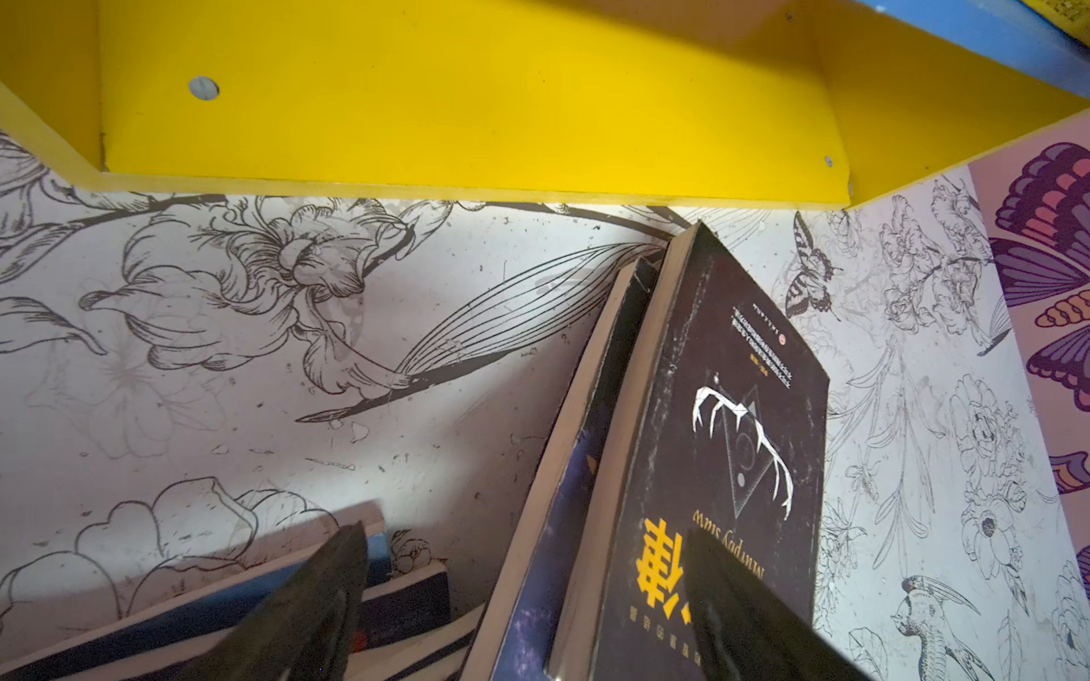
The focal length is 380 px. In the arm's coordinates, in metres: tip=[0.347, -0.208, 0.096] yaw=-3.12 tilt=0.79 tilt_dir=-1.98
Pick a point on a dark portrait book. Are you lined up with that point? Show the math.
Dark portrait book: at (713, 455)
Where the gripper would land, going straight down: (444, 499)
Offset right in the image ≈ 0.113 m
Offset up in the image ≈ 0.017 m
Image right, in the arm's axes = (cos(yaw), sin(yaw)) = (cos(-3.12), sin(-3.12)) = (-1.000, -0.022)
Image up, in the arm's axes = (-sin(yaw), cos(yaw)) = (0.022, -1.000)
Move = offset right × image right + offset up × image up = 0.113 × (-1.000, -0.022) + 0.017 × (0.022, -1.000) = (-0.113, -0.019) m
New position = tip + move = (0.347, -0.208) + (-0.113, -0.019) = (0.234, -0.227) m
Length of the move = √((-0.113)² + (-0.019)²) = 0.115 m
Lined up (within 0.02 m)? 0.115 ≥ 0.02, so no
